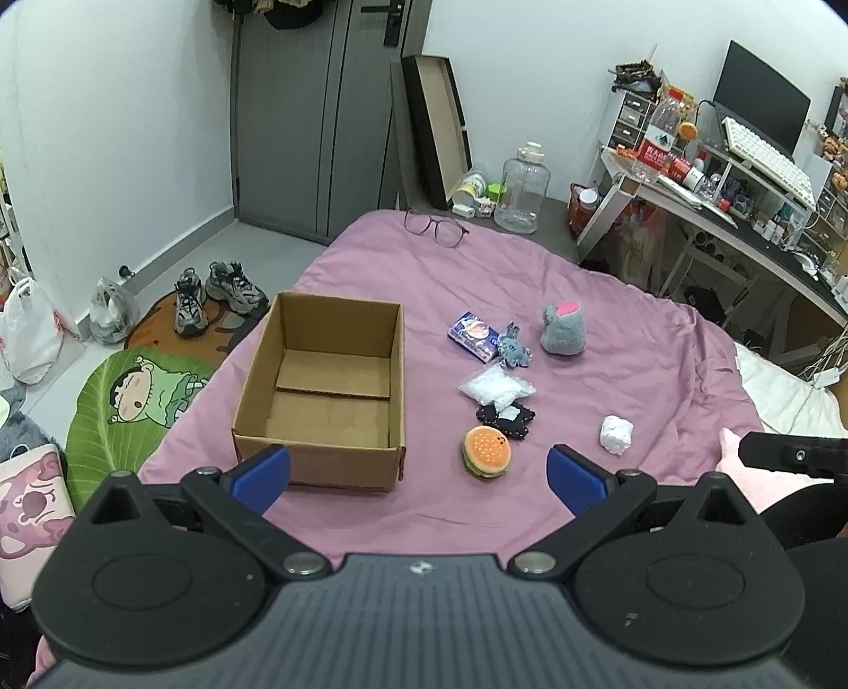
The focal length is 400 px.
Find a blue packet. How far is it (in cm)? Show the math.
Location: (474, 335)
Edges: (456, 322), (496, 352)
Span in the image = sqrt((496 - 456)^2 + (352 - 322)^2) = 50 px
Real span ≈ 7.2 cm
Distance = focal length * real span / span in the image = 400 * 7.2 / 50 = 57.6 cm
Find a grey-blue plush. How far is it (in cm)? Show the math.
Location: (513, 346)
Edges: (503, 331), (521, 367)
Span in the image = sqrt((521 - 503)^2 + (367 - 331)^2) = 40 px
Real span ≈ 5.9 cm
Distance = focal length * real span / span in the image = 400 * 5.9 / 40 = 59.0 cm
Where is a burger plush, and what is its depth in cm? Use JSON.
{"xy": [487, 452], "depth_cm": 41.1}
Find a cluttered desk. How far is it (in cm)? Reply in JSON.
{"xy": [742, 201], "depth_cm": 80.9}
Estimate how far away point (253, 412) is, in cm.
37.1
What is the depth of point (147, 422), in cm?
84.8
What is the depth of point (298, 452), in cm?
32.7
